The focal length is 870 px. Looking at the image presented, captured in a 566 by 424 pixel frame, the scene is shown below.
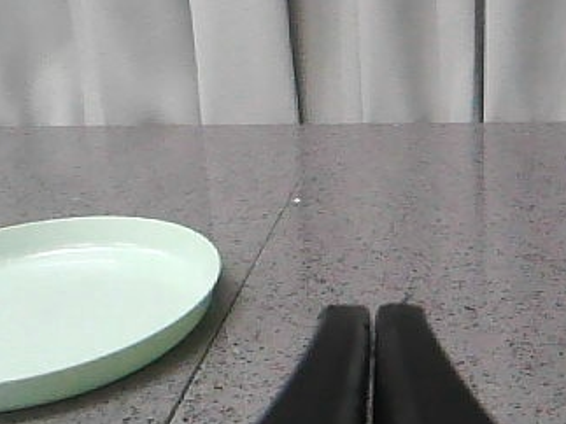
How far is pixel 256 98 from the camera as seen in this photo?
0.802 meters

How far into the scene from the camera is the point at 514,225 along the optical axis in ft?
1.773

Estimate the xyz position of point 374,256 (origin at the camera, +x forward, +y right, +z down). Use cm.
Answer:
(51.1, 5.3, 2.7)

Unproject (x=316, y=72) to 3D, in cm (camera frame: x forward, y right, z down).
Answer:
(79.4, 3.0, -12.9)

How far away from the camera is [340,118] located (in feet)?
2.629

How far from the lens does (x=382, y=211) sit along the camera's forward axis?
58.1 centimetres

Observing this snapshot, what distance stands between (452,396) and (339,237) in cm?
45.4

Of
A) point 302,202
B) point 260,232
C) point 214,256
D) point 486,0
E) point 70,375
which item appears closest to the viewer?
point 70,375

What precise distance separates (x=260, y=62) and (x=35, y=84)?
0.740 feet

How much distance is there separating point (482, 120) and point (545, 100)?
0.060 m

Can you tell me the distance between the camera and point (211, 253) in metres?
0.484

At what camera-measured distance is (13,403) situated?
1.253 feet

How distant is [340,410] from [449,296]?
374 mm

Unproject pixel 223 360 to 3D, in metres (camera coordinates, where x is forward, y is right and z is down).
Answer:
(0.415, -0.027, 0.069)

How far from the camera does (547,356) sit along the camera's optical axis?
0.391 meters

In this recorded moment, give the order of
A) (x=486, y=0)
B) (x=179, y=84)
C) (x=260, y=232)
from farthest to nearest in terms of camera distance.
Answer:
(x=179, y=84) > (x=486, y=0) > (x=260, y=232)

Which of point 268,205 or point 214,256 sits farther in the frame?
point 268,205

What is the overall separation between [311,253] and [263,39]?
313mm

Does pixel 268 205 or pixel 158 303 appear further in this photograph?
pixel 268 205

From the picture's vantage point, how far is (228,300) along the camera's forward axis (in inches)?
18.66

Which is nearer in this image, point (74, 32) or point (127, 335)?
point (127, 335)

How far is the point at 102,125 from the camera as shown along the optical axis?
841 millimetres

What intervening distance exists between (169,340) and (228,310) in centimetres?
5.8
